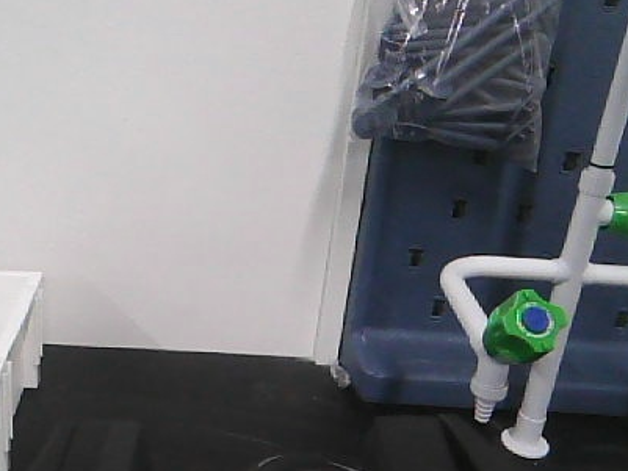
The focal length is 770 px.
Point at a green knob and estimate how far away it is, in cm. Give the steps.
Pixel: (525, 323)
Edges: (501, 362), (542, 299)
Apparent size = sqrt((542 - 501)^2 + (362 - 299)^2) = 75 px
Physical size ≈ 4.9 cm
Depth = focal length * physical size / apparent size = 770 * 4.9 / 75 = 50.3 cm
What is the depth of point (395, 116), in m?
0.67
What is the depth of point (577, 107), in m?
0.75
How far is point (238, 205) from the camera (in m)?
0.80
